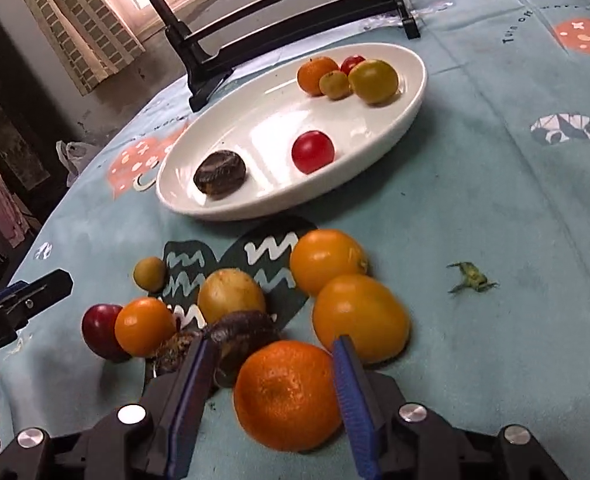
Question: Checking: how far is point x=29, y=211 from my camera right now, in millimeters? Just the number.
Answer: 1678

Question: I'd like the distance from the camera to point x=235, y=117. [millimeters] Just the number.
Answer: 387

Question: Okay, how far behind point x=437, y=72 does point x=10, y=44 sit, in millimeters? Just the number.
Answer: 809

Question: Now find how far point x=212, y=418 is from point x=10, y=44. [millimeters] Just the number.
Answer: 1893

